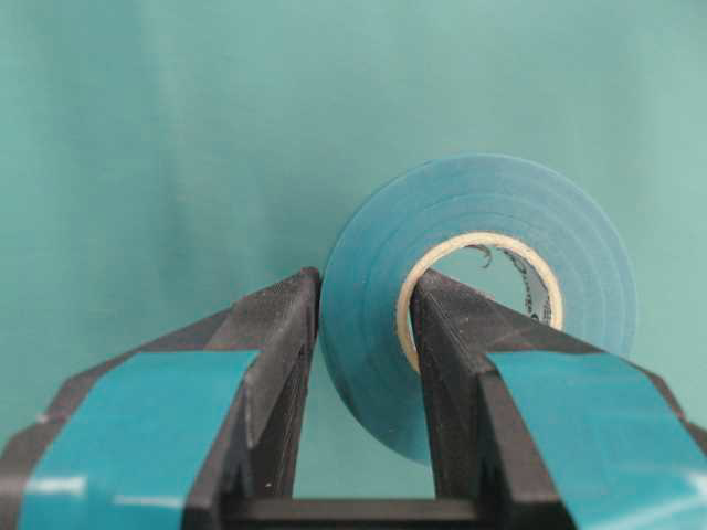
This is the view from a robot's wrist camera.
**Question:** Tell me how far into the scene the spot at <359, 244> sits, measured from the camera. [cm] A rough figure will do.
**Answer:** 14

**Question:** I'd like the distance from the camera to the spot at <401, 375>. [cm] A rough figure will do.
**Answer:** 14

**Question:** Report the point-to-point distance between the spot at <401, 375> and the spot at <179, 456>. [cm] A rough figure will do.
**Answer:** 8

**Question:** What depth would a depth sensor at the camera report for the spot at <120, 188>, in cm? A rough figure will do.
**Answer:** 22

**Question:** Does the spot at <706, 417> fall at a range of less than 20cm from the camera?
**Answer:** No

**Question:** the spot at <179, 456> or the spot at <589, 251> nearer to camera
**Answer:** spot at <179, 456>

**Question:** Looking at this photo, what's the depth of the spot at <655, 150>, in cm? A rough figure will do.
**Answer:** 24

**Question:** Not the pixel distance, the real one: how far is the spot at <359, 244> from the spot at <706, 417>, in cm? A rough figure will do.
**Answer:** 16

